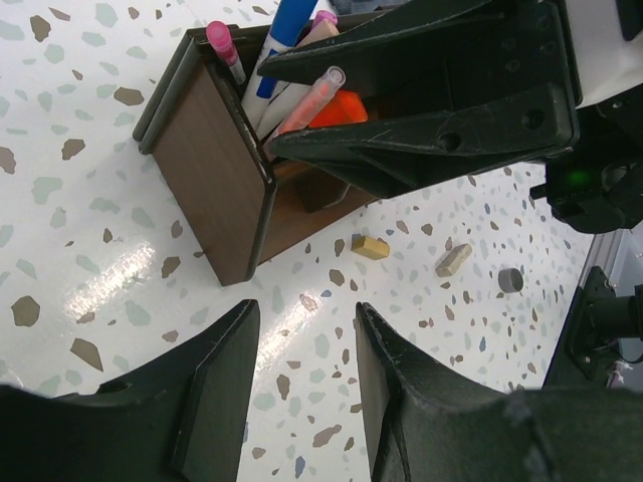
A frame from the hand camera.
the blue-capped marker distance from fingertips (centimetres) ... 14.4
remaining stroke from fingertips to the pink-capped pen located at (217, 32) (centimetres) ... 10.3
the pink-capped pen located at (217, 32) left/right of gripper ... left
